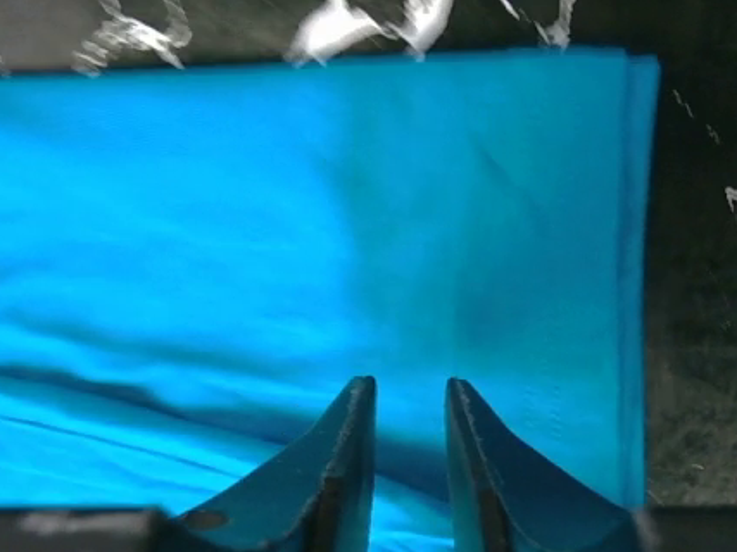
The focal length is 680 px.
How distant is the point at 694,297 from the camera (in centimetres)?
13.8

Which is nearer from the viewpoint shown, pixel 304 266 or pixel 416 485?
pixel 304 266

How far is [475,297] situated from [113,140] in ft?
0.297

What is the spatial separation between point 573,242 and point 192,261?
0.091 metres

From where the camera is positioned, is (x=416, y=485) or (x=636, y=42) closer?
(x=636, y=42)

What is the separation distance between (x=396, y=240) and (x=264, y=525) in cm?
8.8

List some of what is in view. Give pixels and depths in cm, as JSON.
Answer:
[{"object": "straight hem", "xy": [623, 264], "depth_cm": 13.9}]

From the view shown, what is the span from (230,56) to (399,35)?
0.037m

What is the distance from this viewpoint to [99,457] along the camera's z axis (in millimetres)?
212

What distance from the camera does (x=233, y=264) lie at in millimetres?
167

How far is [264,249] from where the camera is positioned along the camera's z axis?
0.163 m

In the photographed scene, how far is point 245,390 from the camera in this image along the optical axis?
0.604 feet

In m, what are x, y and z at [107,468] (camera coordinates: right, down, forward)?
(-0.081, 0.060, 0.214)

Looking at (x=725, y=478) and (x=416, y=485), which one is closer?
(x=725, y=478)

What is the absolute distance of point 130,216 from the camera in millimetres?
169

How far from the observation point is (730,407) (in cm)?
14.6

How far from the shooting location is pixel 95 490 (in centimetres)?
22.1

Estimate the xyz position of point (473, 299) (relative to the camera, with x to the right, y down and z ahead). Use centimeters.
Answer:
(2.4, 0.5, 15.3)
